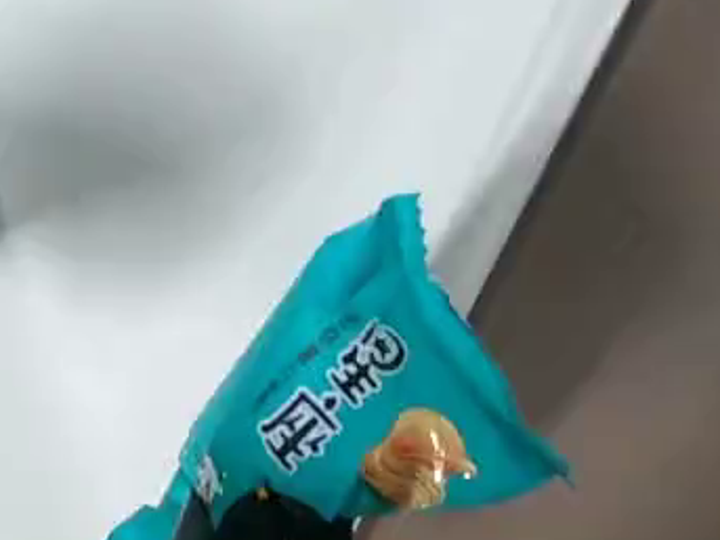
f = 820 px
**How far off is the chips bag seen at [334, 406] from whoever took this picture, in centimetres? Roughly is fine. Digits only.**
13

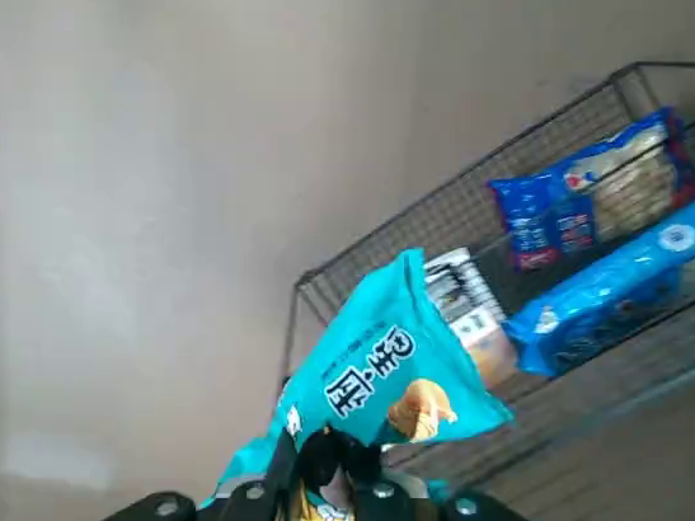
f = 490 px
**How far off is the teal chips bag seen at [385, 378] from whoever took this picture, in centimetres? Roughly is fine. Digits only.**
13

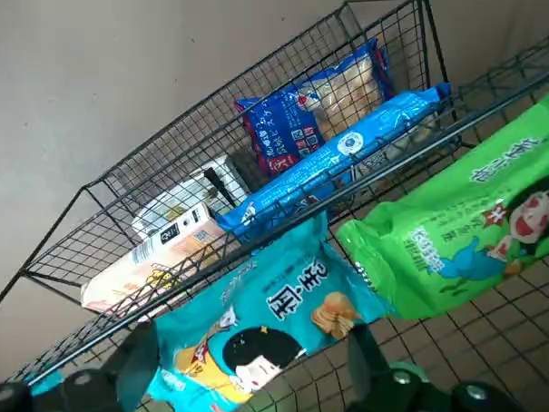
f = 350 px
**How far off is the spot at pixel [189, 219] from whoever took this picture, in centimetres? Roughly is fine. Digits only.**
32

